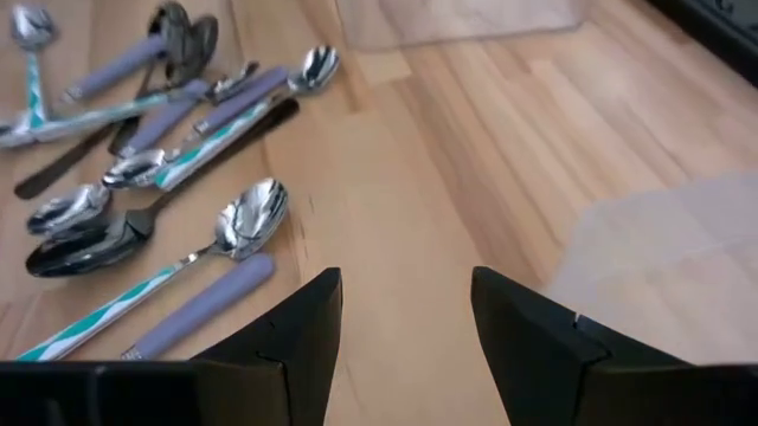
Moving straight along its axis, the tool tip reaches the level of the dark spoon seen at (x=96, y=244) after 11.5 cm.
The side-to-side move that centers the gripper on the dark spoon seen at (x=96, y=244) is 18.2 cm to the left.
